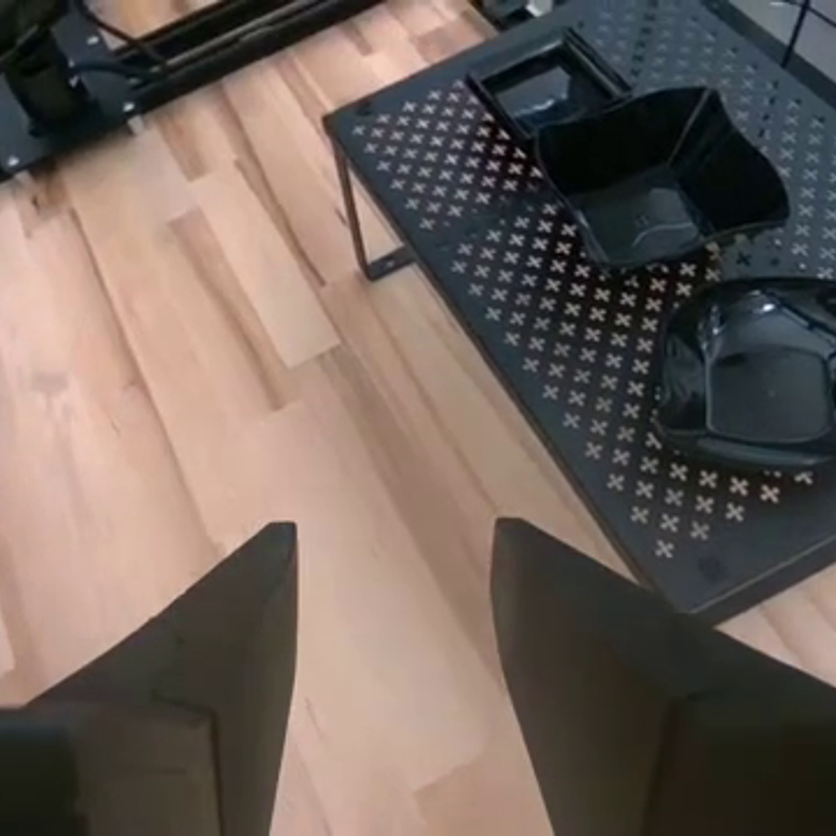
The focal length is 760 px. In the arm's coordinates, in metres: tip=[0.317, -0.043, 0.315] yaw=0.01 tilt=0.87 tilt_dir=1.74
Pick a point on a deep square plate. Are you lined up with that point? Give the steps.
Deep square plate: at (649, 173)
Spot straight below the gripper: (465, 753)
Error right in the image ~ 0.114 m
Error up in the image ~ 0.250 m
Image right, in the arm's axes = (cos(yaw), sin(yaw)) = (cos(0.01), sin(0.01)) = (1.000, 0.010)
Image up, in the arm's axes = (-sin(yaw), cos(yaw)) = (-0.010, 1.000)
Move = error right * image right + error up * image up = 0.114 * (1.000, 0.010) + 0.250 * (-0.010, 1.000) = (0.112, 0.251) m
Goal = tip + move = (0.317, -0.043) + (0.112, 0.251) = (0.429, 0.208) m
Distance to move = sqrt(0.112**2 + 0.251**2) = 0.275 m
Lined up (within 0.02 m)? 0.275 >= 0.02, so no
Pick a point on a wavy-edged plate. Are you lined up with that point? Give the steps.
Wavy-edged plate: at (788, 368)
Spot straight below the gripper: (465, 753)
Error right in the image ~ 0.141 m
Error up in the image ~ 0.127 m
Image right, in the arm's axes = (cos(yaw), sin(yaw)) = (cos(0.01), sin(0.01)) = (1.000, 0.010)
Image up, in the arm's axes = (-sin(yaw), cos(yaw)) = (-0.010, 1.000)
Move = error right * image right + error up * image up = 0.141 * (1.000, 0.010) + 0.127 * (-0.010, 1.000) = (0.140, 0.128) m
Goal = tip + move = (0.317, -0.043) + (0.140, 0.128) = (0.457, 0.085) m
Distance to move = sqrt(0.140**2 + 0.128**2) = 0.190 m
Lined up (within 0.02 m)? 0.190 >= 0.02, so no
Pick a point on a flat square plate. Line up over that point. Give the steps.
Flat square plate: at (553, 94)
Spot straight below the gripper: (465, 753)
Error right in the image ~ 0.076 m
Error up in the image ~ 0.310 m
Image right, in the arm's axes = (cos(yaw), sin(yaw)) = (cos(0.01), sin(0.01)) = (1.000, 0.010)
Image up, in the arm's axes = (-sin(yaw), cos(yaw)) = (-0.010, 1.000)
Move = error right * image right + error up * image up = 0.076 * (1.000, 0.010) + 0.310 * (-0.010, 1.000) = (0.073, 0.311) m
Goal = tip + move = (0.317, -0.043) + (0.073, 0.311) = (0.390, 0.268) m
Distance to move = sqrt(0.073**2 + 0.311**2) = 0.319 m
Lined up to begin with (within 0.02 m)? 0.319 >= 0.02, so no
